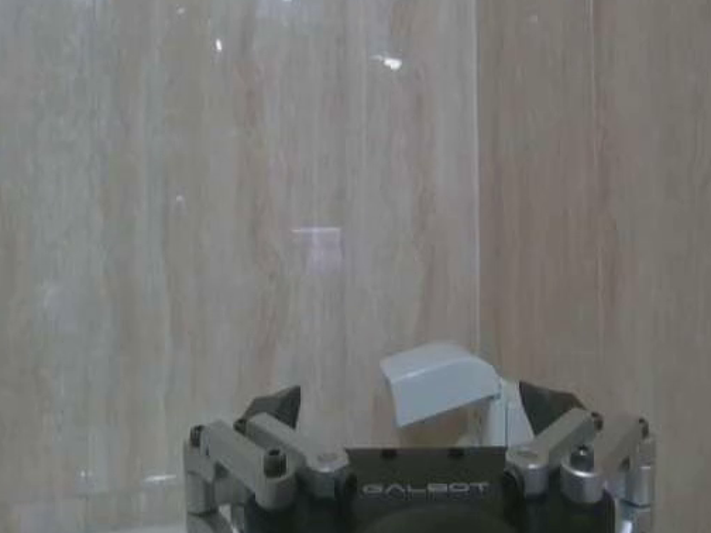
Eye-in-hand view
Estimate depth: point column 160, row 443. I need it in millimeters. 536 mm
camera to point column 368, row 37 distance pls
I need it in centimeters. 59.4 cm
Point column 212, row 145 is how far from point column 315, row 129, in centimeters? 12.3 cm
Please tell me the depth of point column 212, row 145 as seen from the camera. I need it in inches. 22.2 in
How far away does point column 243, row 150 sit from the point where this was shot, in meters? 0.568 m
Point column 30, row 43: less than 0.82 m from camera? yes
